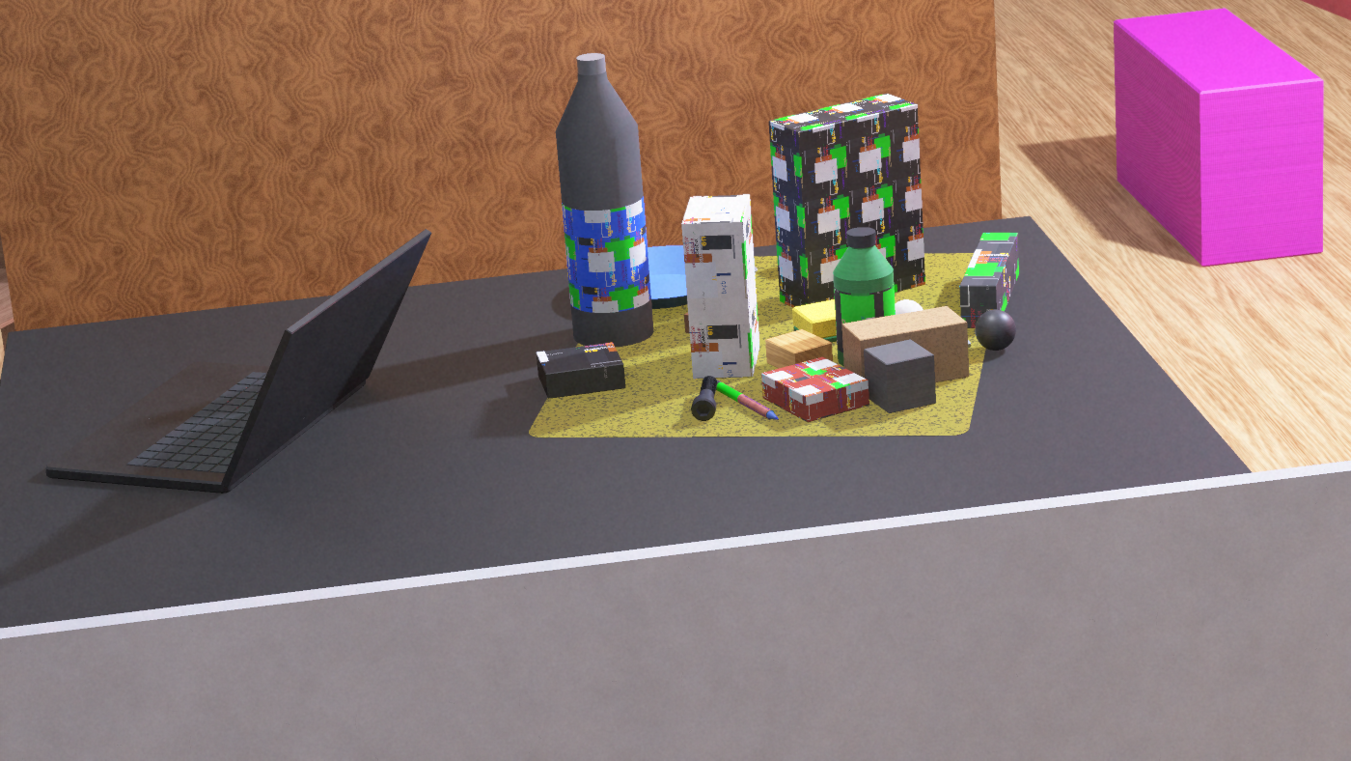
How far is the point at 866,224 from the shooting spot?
342.4cm

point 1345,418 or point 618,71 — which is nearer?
point 618,71

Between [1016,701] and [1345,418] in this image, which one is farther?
[1345,418]

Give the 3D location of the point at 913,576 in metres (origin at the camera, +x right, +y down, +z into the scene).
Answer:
(0.192, 0.157, 2.517)

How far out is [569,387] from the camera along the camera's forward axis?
323.5cm

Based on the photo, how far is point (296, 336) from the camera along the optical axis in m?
2.976

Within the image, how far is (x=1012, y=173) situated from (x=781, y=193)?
8.399 ft

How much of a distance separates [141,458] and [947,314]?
831 millimetres

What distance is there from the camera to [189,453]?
3127 millimetres

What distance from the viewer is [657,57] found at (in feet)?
12.344

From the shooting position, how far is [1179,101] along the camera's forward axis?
5337mm

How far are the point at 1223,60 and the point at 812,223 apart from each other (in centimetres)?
218.6

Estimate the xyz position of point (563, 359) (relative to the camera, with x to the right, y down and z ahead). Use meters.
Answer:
(-0.117, -0.022, 3.261)

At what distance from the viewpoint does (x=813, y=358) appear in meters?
3.247

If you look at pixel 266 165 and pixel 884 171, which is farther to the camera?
pixel 266 165

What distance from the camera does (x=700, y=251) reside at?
3208 mm

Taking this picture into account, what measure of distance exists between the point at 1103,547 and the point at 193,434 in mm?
1059
